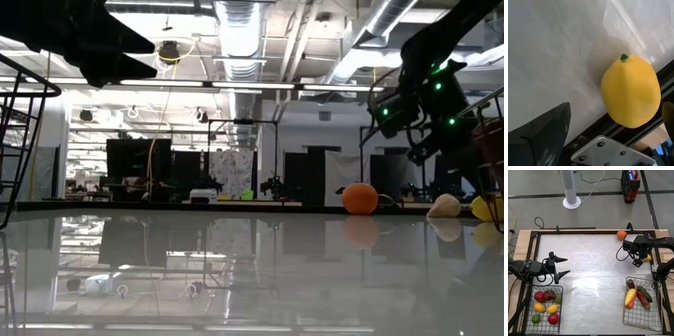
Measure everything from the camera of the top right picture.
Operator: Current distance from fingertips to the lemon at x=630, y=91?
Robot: About 1.8 centimeters straight-line.
